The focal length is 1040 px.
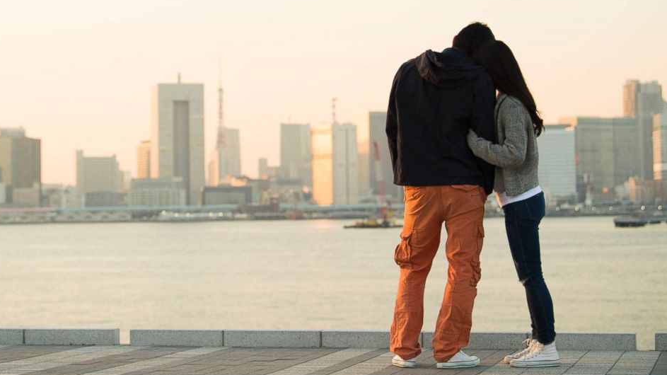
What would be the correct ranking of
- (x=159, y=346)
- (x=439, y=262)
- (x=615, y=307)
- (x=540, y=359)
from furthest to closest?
(x=439, y=262), (x=615, y=307), (x=159, y=346), (x=540, y=359)

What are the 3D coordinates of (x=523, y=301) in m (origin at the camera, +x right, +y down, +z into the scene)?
(6.56, 3.95, 35.87)

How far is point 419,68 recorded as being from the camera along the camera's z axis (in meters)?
5.97

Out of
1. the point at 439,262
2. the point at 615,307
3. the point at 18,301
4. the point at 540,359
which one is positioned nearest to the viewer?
the point at 540,359

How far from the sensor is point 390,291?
4089 cm

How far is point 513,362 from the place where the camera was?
5.97 meters

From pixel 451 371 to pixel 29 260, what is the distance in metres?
70.9

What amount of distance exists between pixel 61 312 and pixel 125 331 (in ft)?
29.3

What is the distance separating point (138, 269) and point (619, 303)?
3202 cm

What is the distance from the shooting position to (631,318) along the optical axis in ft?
104

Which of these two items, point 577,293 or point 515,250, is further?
point 577,293

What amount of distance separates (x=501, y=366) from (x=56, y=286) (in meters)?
44.8

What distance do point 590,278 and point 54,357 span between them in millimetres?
43806

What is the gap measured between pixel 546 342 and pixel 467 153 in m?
1.18

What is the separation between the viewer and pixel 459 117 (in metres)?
6.00

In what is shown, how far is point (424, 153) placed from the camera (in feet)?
19.8

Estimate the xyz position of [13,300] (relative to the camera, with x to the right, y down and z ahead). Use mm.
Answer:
(-12981, 4581, 42017)

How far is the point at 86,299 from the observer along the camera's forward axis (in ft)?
137

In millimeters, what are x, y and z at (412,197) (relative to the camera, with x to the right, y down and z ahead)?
(468, 61, 6119)

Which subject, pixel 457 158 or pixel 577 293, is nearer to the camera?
pixel 457 158

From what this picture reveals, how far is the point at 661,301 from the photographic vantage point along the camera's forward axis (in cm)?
3727

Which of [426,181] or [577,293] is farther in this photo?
[577,293]

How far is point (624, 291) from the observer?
135 ft
